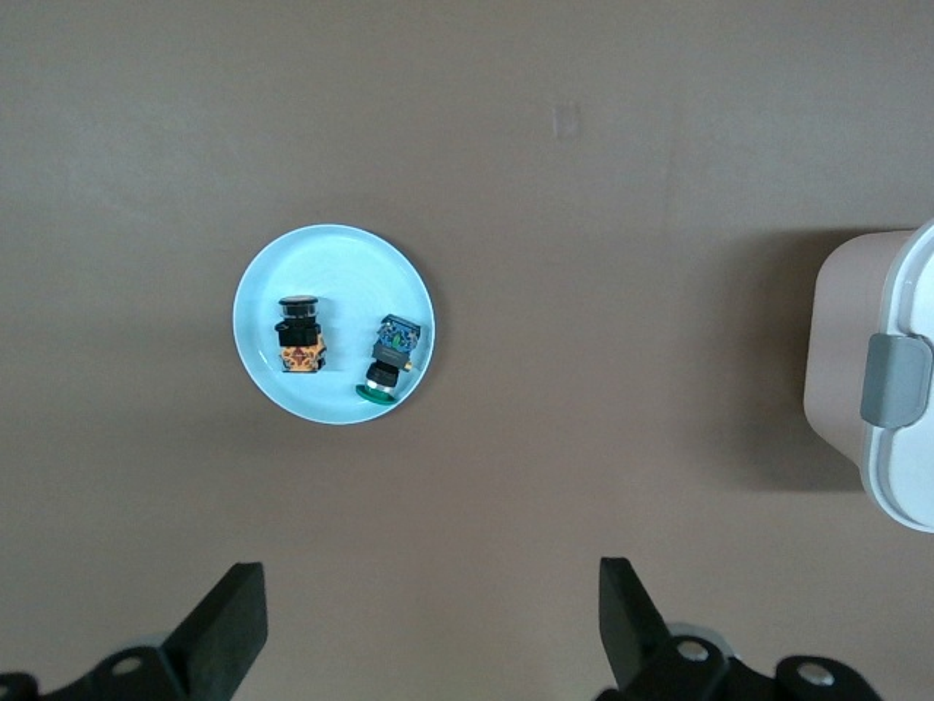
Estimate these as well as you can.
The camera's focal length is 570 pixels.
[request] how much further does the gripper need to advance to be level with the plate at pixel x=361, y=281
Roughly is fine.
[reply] about 37 centimeters
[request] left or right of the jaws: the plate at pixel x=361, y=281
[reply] left
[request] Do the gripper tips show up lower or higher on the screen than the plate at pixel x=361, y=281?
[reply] lower
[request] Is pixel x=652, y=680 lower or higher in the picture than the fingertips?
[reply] lower
